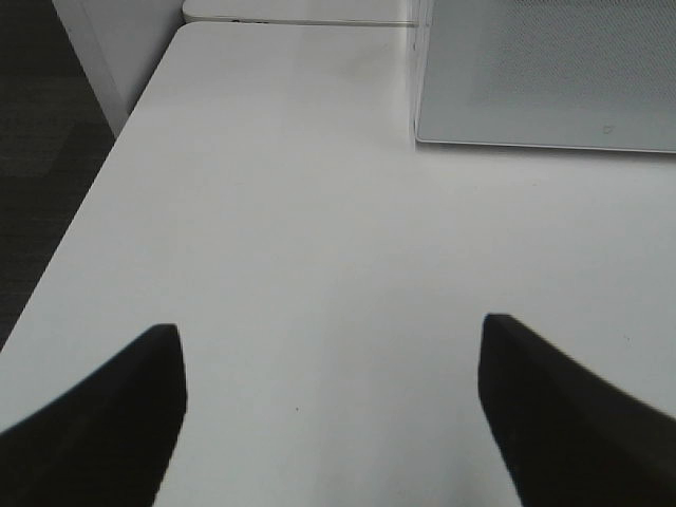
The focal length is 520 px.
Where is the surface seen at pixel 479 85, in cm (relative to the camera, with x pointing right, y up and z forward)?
(13.6, 13.8, 49.7)

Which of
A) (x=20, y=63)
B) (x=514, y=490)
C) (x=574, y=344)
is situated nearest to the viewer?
(x=514, y=490)

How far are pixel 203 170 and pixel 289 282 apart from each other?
0.596 ft

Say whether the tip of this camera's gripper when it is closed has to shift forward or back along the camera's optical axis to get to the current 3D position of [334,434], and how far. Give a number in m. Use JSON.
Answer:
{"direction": "forward", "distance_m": 0.245}

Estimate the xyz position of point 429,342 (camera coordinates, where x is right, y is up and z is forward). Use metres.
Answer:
(0.074, -0.089, 0.412)

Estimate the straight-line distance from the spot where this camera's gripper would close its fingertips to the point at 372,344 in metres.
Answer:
0.298

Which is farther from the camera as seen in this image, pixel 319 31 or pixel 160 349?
pixel 319 31

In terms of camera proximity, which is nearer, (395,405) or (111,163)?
(395,405)

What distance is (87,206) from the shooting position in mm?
526

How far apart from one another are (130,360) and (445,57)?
0.441 metres

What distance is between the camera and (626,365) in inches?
15.51

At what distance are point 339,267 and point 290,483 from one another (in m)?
0.181

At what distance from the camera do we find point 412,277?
456 millimetres

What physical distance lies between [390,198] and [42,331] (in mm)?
329

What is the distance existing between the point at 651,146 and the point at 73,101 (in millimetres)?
1989

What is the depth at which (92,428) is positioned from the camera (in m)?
0.078

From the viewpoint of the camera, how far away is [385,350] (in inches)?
16.09

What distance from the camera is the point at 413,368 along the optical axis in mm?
398

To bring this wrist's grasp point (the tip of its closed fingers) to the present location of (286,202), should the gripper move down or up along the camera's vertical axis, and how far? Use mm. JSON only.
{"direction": "up", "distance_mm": 60}

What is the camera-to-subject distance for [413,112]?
59.5 centimetres

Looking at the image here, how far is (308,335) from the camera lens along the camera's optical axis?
41.9 cm

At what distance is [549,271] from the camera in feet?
1.491

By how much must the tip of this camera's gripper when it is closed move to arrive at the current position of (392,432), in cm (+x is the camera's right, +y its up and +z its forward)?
(3.9, -10.9, 24.5)

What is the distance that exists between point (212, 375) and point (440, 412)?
171 millimetres

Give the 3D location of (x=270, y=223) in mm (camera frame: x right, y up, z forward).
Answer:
(-63, 7, 504)

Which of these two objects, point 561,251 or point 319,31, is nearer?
point 561,251

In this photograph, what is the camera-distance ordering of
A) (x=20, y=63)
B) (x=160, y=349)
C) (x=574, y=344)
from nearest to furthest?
1. (x=160, y=349)
2. (x=574, y=344)
3. (x=20, y=63)
